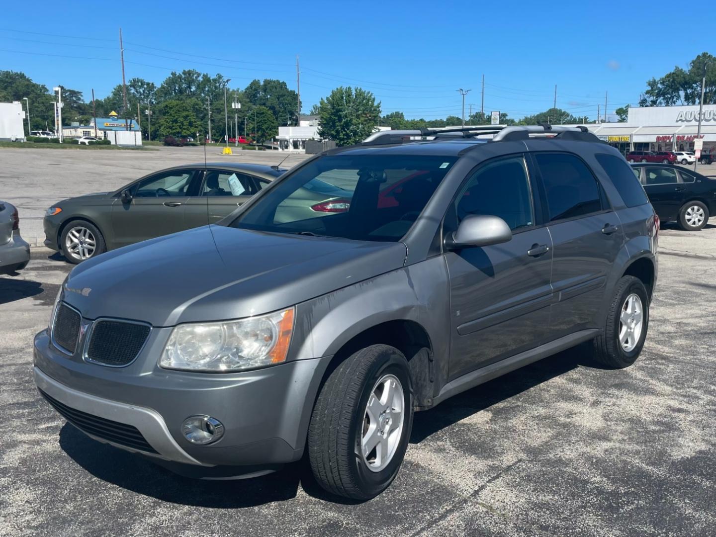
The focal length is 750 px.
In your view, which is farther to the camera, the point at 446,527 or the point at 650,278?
the point at 650,278

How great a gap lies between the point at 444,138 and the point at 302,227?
62.1 inches

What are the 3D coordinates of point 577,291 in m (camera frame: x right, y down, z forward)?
(1.52, 0.16, 5.11)

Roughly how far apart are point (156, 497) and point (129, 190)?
759cm

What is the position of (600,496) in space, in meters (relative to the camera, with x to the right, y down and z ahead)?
(1.23, 1.16, 3.73)

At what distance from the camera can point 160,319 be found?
3.31 metres

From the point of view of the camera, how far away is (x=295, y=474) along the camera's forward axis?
13.3ft

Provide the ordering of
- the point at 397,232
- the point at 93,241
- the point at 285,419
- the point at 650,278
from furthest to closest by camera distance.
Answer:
1. the point at 93,241
2. the point at 650,278
3. the point at 397,232
4. the point at 285,419

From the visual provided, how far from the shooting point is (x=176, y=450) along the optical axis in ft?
10.7

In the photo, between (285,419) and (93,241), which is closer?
(285,419)

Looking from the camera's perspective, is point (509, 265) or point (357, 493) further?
point (509, 265)

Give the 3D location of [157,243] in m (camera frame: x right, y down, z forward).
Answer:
(-1.15, -0.15, 4.40)

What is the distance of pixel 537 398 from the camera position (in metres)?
5.22

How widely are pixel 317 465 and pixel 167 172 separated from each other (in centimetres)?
797

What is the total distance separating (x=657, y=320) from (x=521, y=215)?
11.9 ft

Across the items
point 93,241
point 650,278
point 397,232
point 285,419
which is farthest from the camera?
point 93,241

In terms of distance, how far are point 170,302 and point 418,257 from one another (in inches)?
51.4

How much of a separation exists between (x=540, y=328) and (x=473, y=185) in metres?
1.08

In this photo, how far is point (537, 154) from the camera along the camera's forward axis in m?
5.04

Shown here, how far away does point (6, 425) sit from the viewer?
15.6 feet

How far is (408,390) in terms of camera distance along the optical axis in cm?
387

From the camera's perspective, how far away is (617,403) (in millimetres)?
5113

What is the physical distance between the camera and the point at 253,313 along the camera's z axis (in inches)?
128
